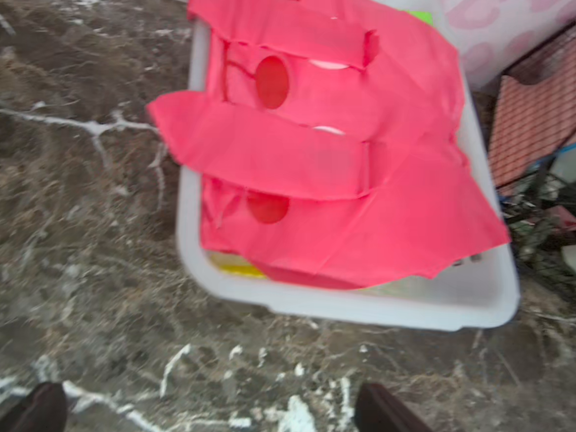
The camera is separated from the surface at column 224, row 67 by 24.2 cm.
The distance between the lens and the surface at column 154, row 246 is 28.4 cm.
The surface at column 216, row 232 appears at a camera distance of 22.4 cm.
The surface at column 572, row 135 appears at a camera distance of 43.2 cm.
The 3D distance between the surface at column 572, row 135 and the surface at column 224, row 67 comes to 38.9 cm.
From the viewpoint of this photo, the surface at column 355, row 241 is 25.7 cm away.
